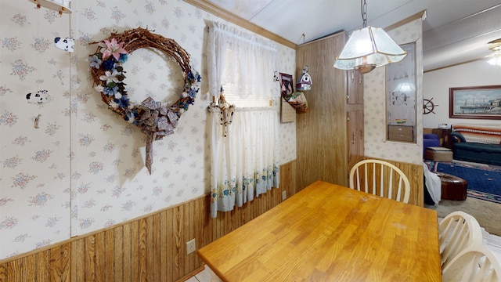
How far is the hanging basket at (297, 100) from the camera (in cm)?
259.2
